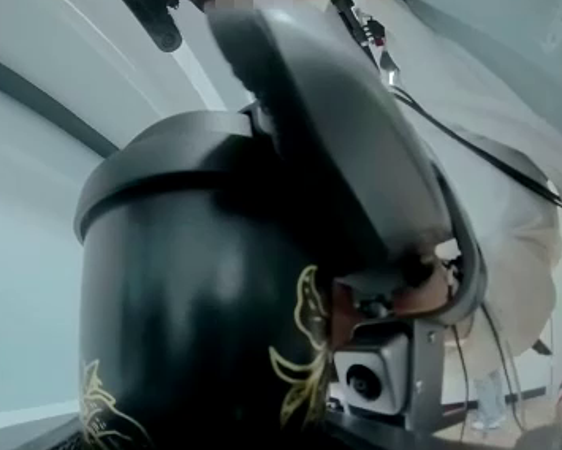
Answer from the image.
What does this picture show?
A close, wide-angle view of a shiny black container with gold leaf-like designs, with a dark gripper part leaning over it and a small camera-like device beside it.
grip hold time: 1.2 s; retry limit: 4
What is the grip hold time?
1.2 seconds
Find out if the black travel cup at pixel <192, 441> is farther than 2.2 cm from the camera
(Y/N)
Y.
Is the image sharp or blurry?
It is rather soft and blurry.
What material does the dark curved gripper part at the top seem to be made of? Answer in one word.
Plastic
What's the camera depth reading for the spot at <238, 408>?
Approximately 5.7 cm.
